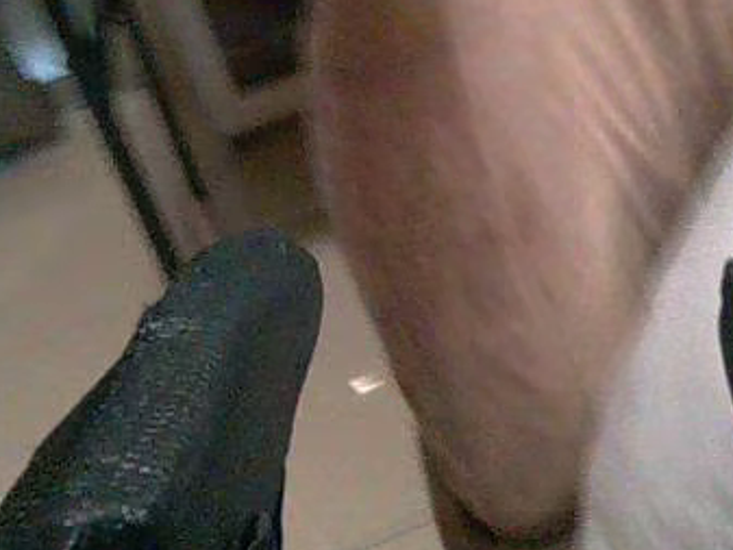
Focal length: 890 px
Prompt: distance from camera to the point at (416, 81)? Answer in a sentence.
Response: The point at (416, 81) sits 482 mm from the camera.

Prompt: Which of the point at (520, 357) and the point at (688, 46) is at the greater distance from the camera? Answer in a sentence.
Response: Between the point at (520, 357) and the point at (688, 46), the object deeper in the scene is the point at (688, 46).

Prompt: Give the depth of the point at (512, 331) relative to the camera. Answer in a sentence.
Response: The range from the camera to the point at (512, 331) is 463 mm.

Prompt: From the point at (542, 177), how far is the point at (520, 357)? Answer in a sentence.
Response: The 3D distance between the point at (542, 177) and the point at (520, 357) comes to 101 mm.

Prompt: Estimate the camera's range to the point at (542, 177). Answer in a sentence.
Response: In this image, the depth of the point at (542, 177) is roughly 487 mm.

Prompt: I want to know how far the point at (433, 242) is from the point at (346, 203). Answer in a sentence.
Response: The point at (433, 242) and the point at (346, 203) are 54 mm apart.

